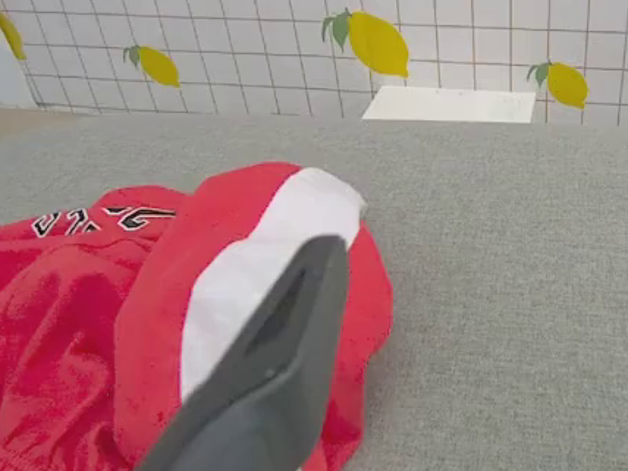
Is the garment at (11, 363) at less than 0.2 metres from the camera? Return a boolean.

false

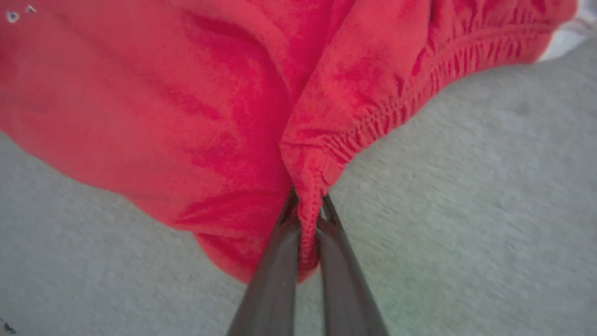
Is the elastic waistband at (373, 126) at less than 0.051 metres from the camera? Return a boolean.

false

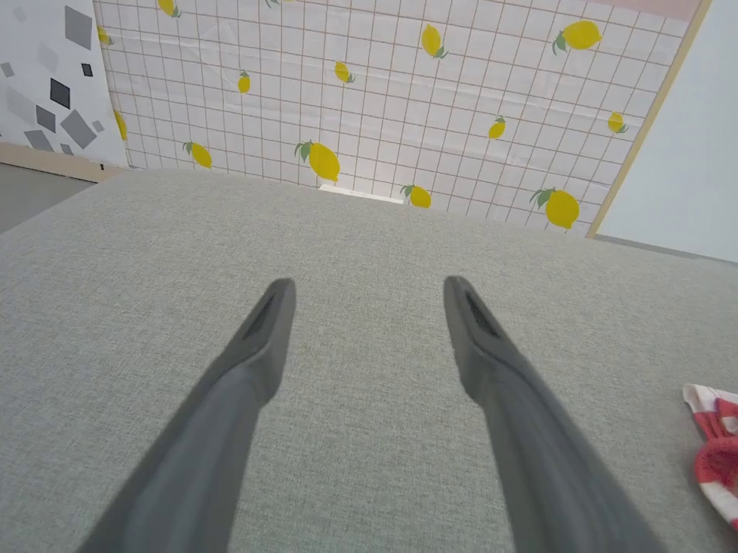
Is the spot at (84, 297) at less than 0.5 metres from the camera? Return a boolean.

true

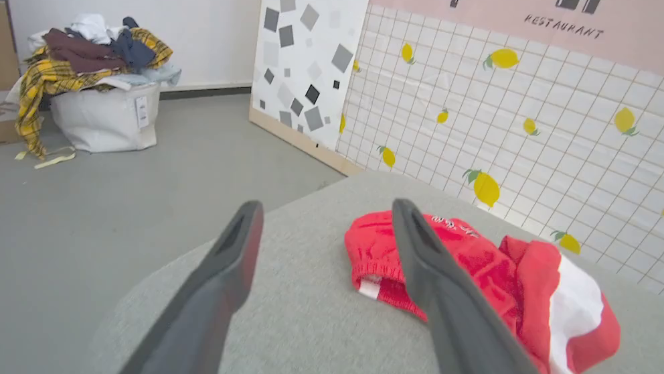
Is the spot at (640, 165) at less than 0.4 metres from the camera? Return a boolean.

false

